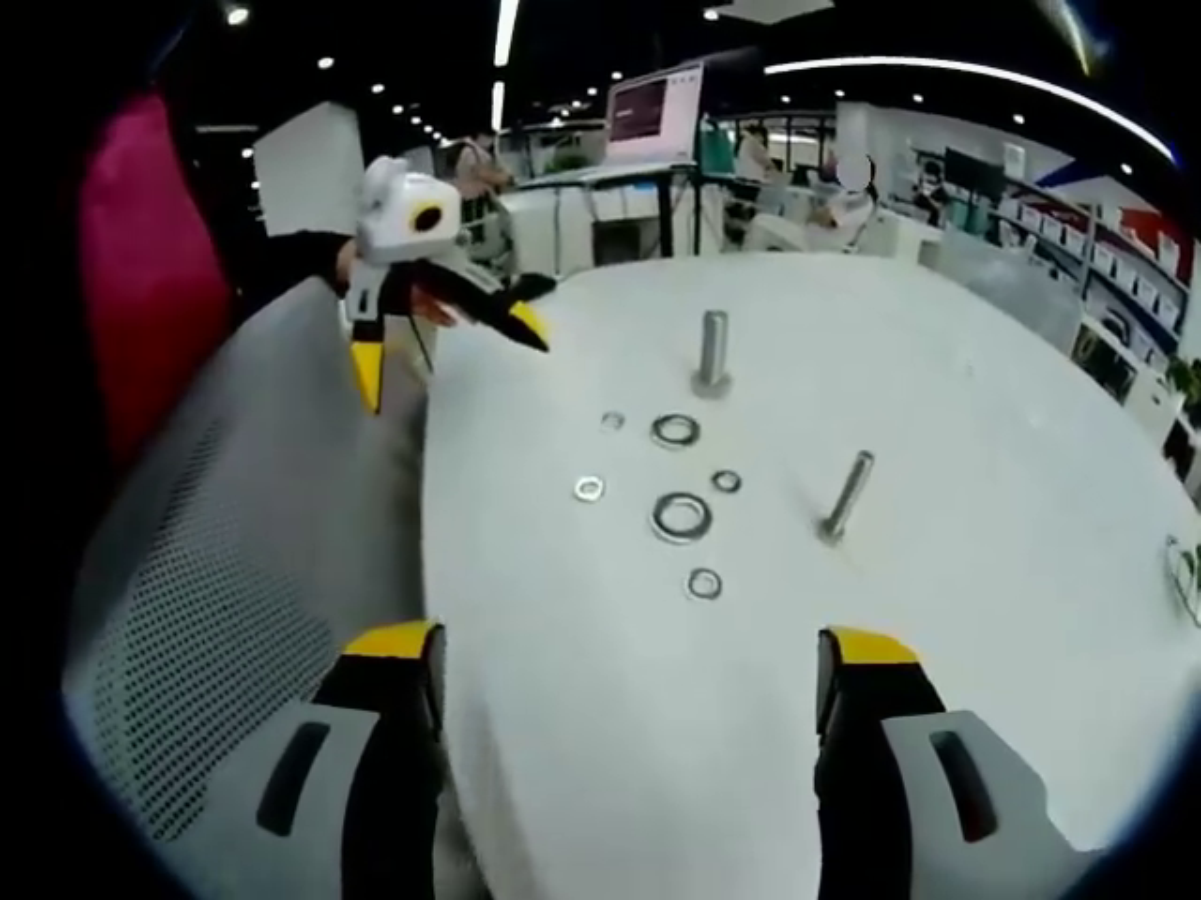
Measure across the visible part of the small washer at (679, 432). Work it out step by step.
True size ≈ 3.4 cm
Edge pixels: (652, 432), (699, 432)
Apparent size = 699 - 652 = 47 px
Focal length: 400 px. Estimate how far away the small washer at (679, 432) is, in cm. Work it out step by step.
Distance = focal length · true size / apparent size = 400 · 3.4 / 47 = 28.9 cm
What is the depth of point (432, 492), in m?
0.25
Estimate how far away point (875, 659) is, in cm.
6.8
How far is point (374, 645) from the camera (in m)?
0.07
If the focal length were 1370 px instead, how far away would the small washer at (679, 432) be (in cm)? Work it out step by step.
Distance = focal length · true size / apparent size = 1370 · 3.4 / 47 = 99.1 cm
